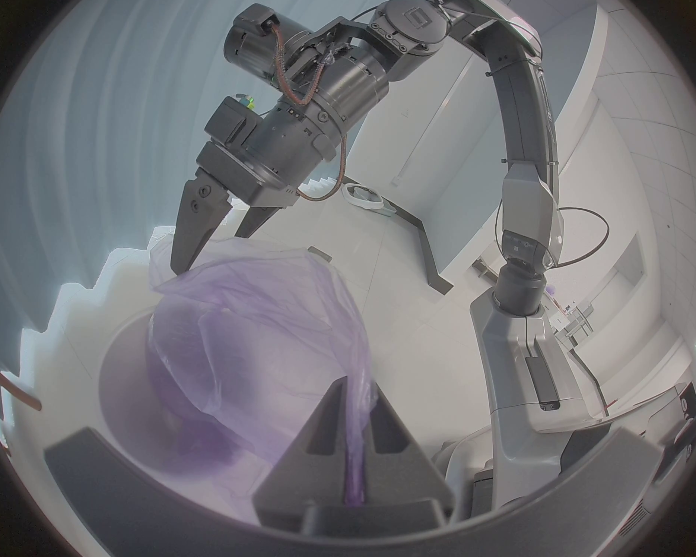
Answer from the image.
Operator: Does the spot at pixel x=387, y=135 sit beyond the 3 meters mark from the camera? (yes/no)
Robot: No
Operator: What is the distance between the spot at pixel x=437, y=130 and the spot at pixel x=397, y=187, measured point to point? Reply in plain English.
Robot: The distance from the spot at pixel x=437, y=130 to the spot at pixel x=397, y=187 is 0.72 meters.
Operator: The spot at pixel x=241, y=214 nearer to the lens than the spot at pixel x=397, y=187? (yes/no)
Robot: Yes
Operator: What's the distance from my viewpoint to the spot at pixel x=437, y=130? Reply in plain English.
Robot: The distance between the camera and the spot at pixel x=437, y=130 comes out to 1.47 meters.
Operator: The spot at pixel x=463, y=361 is less than 0.3 meters from camera, true? (yes/no)
Robot: No
Operator: If I'm looking through this camera, how far away is the spot at pixel x=337, y=217? Reply in plain English.
Robot: The distance from the camera to the spot at pixel x=337, y=217 is 1.28 meters.
Operator: Please tell me the depth of the spot at pixel x=442, y=380 as seen from the camera. Reply in plain English.
Robot: The spot at pixel x=442, y=380 sits 0.65 meters from the camera.
Operator: Distance of the spot at pixel x=442, y=380 relative to the spot at pixel x=387, y=135? Reply in plain English.
Robot: The direct distance between the spot at pixel x=387, y=135 and the spot at pixel x=442, y=380 works out to 2.05 meters.
